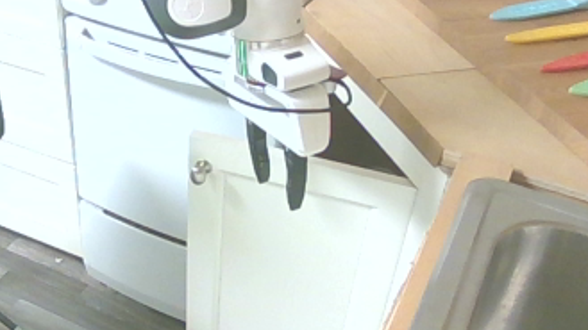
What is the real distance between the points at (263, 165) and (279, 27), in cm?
22.2
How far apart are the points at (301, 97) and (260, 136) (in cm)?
16.1
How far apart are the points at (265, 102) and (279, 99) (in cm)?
3.6
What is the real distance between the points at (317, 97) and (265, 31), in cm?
9.4
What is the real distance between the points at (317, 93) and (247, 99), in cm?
13.8
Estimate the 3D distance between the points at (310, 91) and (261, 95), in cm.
9.6
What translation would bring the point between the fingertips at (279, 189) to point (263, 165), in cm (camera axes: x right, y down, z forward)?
-2.0, -3.4, 1.8
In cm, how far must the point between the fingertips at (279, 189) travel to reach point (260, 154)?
5.5
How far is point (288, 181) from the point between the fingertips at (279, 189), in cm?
6.1
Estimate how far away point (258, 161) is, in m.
0.943
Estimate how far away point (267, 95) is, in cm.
84.7
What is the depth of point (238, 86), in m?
0.912
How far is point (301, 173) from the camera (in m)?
0.866
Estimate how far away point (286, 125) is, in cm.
81.5
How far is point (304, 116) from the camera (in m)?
0.777
